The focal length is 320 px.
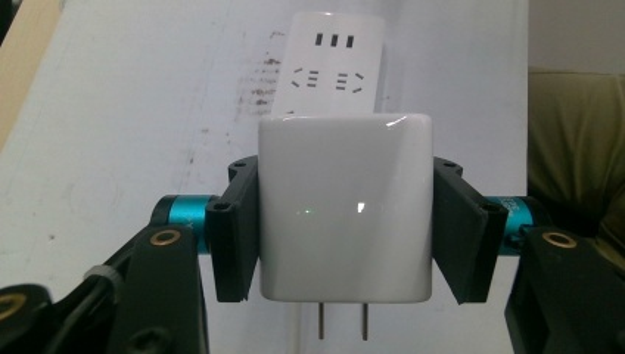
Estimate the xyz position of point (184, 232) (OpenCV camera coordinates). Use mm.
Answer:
(-29, 12, 72)

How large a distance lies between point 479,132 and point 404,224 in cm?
23.6

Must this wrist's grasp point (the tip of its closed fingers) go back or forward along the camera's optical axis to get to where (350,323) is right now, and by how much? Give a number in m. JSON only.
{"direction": "forward", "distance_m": 0.134}

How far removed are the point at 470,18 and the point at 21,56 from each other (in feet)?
1.587

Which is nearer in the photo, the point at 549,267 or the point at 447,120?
the point at 549,267

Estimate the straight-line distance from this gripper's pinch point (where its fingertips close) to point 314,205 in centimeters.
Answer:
3.1

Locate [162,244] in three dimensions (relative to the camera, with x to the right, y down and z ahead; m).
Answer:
(-0.032, 0.014, 0.068)

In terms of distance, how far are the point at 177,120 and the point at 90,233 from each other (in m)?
0.131

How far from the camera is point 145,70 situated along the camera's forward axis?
1.095ft

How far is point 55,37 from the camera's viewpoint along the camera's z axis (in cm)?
36.0

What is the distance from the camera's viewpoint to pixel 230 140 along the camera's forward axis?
0.301m

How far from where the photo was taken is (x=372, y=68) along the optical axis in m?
0.273

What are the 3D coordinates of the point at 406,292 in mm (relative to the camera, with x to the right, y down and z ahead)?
(25, 31, 85)

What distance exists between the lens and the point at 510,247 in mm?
76

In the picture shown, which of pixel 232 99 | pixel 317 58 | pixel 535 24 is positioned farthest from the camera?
pixel 535 24

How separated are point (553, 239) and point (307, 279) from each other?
0.188ft

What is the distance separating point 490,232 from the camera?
0.218 feet

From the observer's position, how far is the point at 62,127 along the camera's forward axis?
0.326 metres

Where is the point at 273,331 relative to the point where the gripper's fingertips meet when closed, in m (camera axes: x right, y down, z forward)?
(-0.041, 0.114, 0.139)

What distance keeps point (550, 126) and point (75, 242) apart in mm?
543

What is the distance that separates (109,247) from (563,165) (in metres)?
0.521

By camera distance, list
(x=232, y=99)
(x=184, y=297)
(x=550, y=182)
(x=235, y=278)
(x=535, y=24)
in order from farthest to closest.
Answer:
(x=535, y=24)
(x=550, y=182)
(x=232, y=99)
(x=235, y=278)
(x=184, y=297)

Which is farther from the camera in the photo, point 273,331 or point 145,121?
point 145,121

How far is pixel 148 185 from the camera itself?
11.75 inches

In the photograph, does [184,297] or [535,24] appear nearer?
[184,297]

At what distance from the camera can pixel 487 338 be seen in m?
0.235

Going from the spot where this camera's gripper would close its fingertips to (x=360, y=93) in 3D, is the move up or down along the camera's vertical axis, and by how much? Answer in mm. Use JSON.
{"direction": "up", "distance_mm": 77}
